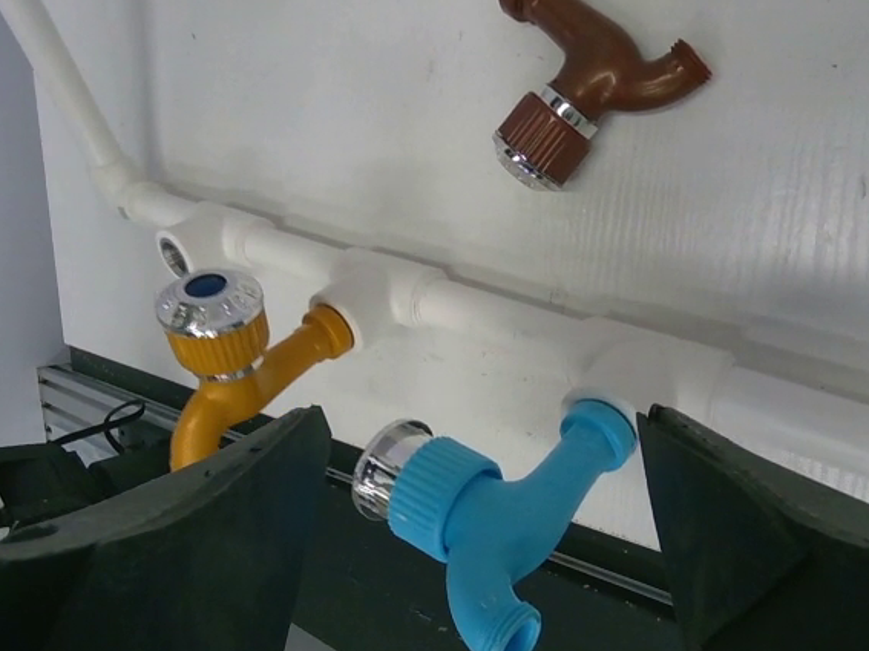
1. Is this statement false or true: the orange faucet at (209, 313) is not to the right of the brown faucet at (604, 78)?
true
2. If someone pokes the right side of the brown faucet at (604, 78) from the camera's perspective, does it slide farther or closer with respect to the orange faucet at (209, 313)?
closer
